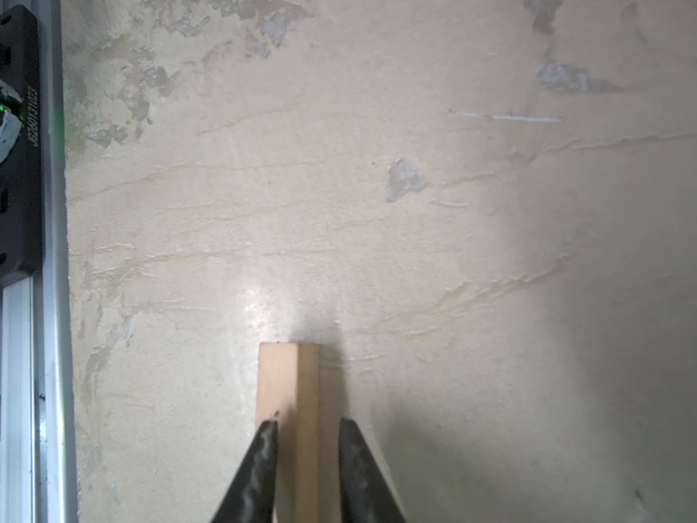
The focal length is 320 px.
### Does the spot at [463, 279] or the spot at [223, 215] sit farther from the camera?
the spot at [223, 215]

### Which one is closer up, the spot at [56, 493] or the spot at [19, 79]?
the spot at [56, 493]

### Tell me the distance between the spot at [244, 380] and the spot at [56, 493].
approximately 0.105 m

